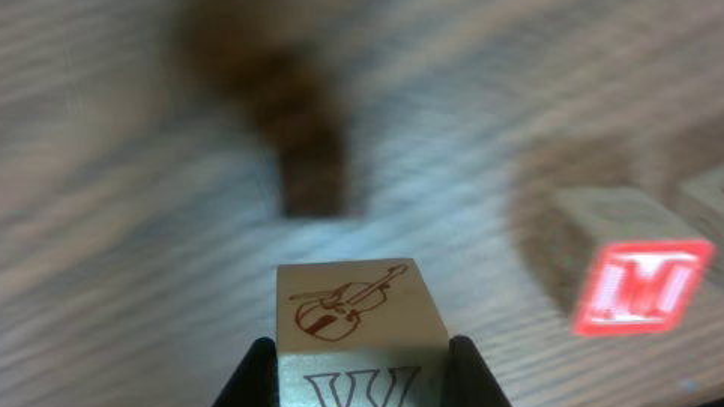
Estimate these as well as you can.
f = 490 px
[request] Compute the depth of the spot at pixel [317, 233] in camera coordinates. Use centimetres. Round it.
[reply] approximately 14 cm
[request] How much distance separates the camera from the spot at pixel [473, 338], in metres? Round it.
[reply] approximately 0.17 m
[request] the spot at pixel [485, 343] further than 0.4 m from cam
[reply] no
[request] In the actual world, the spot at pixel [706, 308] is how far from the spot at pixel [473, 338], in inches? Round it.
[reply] approximately 3 in
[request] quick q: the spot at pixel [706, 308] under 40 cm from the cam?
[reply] yes
